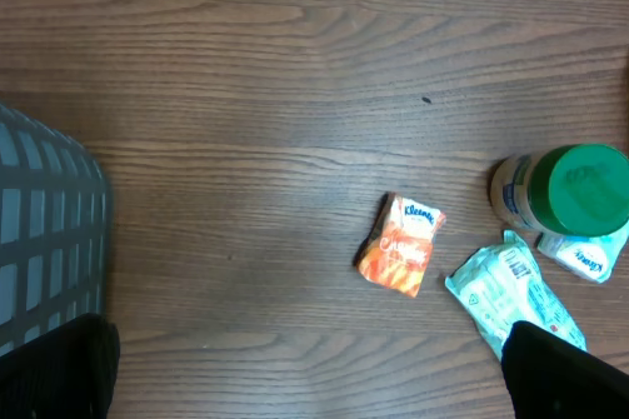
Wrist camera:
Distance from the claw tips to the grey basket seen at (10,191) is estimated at 0.17 meters.
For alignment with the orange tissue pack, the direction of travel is right.
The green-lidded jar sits 0.26 meters from the gripper's fingertips.
